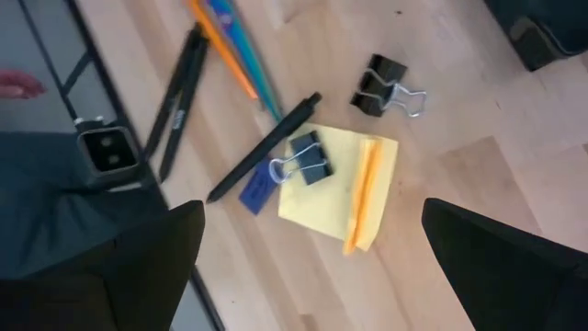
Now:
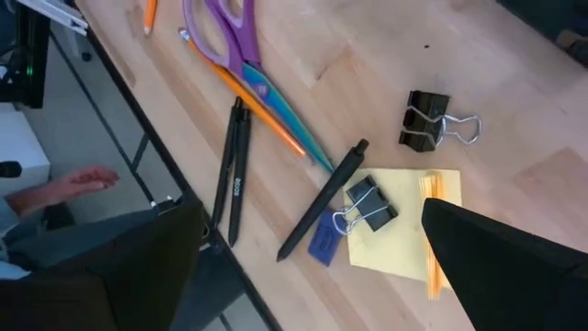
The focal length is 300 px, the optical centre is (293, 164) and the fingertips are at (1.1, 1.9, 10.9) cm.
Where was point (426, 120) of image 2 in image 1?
[381, 84]
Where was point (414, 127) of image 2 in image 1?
[368, 90]
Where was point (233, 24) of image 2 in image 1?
out of view
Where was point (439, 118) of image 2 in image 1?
[392, 83]
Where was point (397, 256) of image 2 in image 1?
[324, 213]
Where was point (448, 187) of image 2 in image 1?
[385, 155]
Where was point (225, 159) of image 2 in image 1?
[171, 88]
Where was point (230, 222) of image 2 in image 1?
[163, 156]
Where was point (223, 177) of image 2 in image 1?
[165, 108]
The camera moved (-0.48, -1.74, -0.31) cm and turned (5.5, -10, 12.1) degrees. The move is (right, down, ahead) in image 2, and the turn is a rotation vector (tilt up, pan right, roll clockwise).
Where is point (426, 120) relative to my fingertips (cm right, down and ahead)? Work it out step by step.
In image 1: (381, 84)
Lens distortion: small
Corrected for the turn = (381, 84) rotated by (-5.5, 10, -12.1) degrees = (421, 87)
Disparity in y = 87 − 120 = -33 px
Pixels from centre = 87 − 164 = -77 px
Depth = (focal length × move down − pixels from centre × move ahead) / disparity = (300 × (-1.74) − (-77) × (-0.31)) / (-33) = (-522 − 23.87) / (-33) = -545.87 / (-33) = 16.5 cm
Right of the camera = (x − centre x) × depth / focal length = (426 − 293) × 16.5 / 300 = 7.3 cm
Down from the camera = (y − centre y) × depth / focal length = (120 − 164) × 16.5 / 300 = -2.4 cm
From the fingertips = (right, down, depth) − fingertips = (7.3, -2.4, 16.5) − (1.1, 1.9, 10.9) = (6.2, -4.3, 5.6) cm
If I closed now, would that point be between the fingertips? no
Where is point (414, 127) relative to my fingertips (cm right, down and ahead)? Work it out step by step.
In image 1: (368, 90)
Lens distortion: small
Corrected for the turn = (368, 90) rotated by (-5.5, 10, -12.1) degrees = (409, 96)
Disparity in y = 96 − 127 = -31 px
Pixels from centre = 96 − 164 = -68 px
Depth = (focal length × move down − pixels from centre × move ahead) / disparity = (300 × (-1.74) − (-68) × (-0.31)) / (-31) = (-522 − 21.08) / (-31) = -543.08 / (-31) = 17.5 cm
Right of the camera = (x − centre x) × depth / focal length = (414 − 293) × 17.5 / 300 = 7.1 cm
Down from the camera = (y − centre y) × depth / focal length = (127 − 164) × 17.5 / 300 = -2.2 cm
From the fingertips = (right, down, depth) − fingertips = (7.1, -2.2, 17.5) − (1.1, 1.9, 10.9) = (6.0, -4.1, 6.6) cm
If I closed now, would that point be between the fingertips? no
